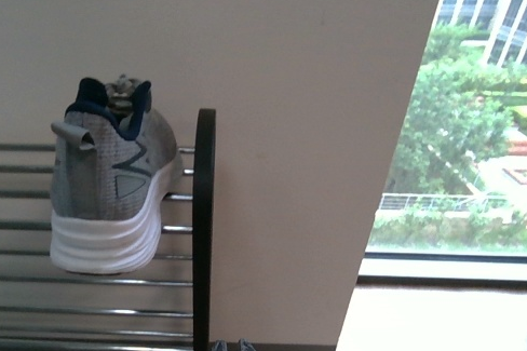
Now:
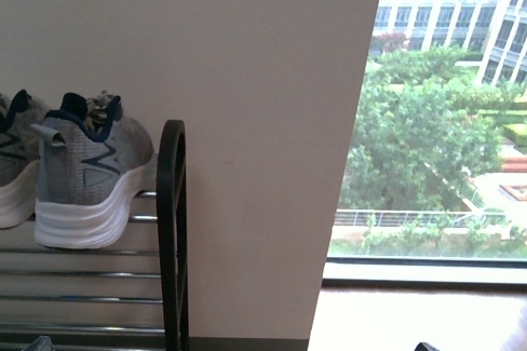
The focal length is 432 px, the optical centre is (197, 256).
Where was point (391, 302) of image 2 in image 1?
[398, 294]
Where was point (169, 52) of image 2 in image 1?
[166, 27]
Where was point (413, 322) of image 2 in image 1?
[420, 314]
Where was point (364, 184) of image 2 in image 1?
hidden
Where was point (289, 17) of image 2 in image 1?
out of view
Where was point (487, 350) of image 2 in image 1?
[497, 344]
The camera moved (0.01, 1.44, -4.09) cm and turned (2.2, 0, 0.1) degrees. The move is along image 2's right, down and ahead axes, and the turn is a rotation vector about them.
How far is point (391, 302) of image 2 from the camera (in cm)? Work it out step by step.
In image 1: (398, 294)
Lens distortion: small
Without the rotation = (398, 294) rotated by (-2.2, 0, -0.1) degrees = (399, 310)
Disparity in x = 399 - 391 = 8 px, too small to triangulate
Depth ~ 112.2 cm
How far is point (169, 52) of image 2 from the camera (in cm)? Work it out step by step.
In image 1: (166, 27)
Lens distortion: small
Without the rotation = (166, 27) rotated by (-2.2, 0, -0.1) degrees = (166, 48)
Disparity in y = 48 - 52 = -4 px, too small to triangulate
Depth ~ 51.3 cm
